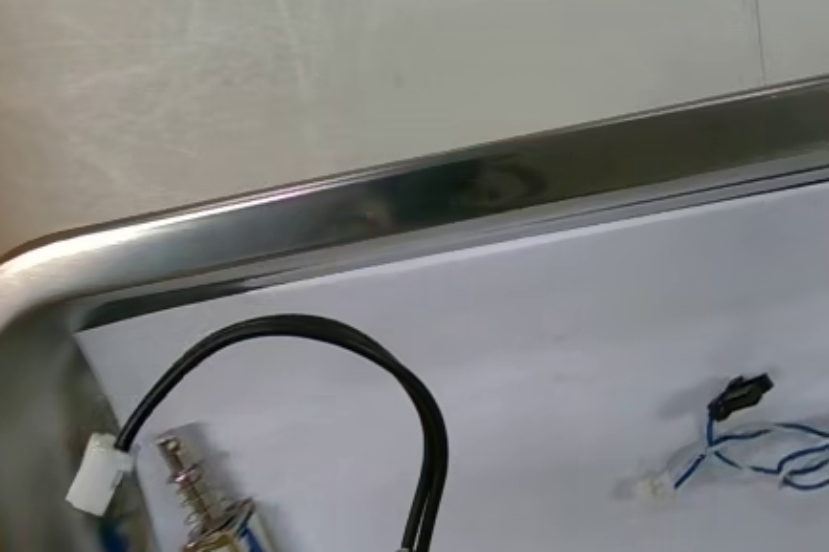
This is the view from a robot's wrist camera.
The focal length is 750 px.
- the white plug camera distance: 16 centimeters.
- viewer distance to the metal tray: 13 centimeters.
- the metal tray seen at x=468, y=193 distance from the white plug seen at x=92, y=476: 10 centimeters.
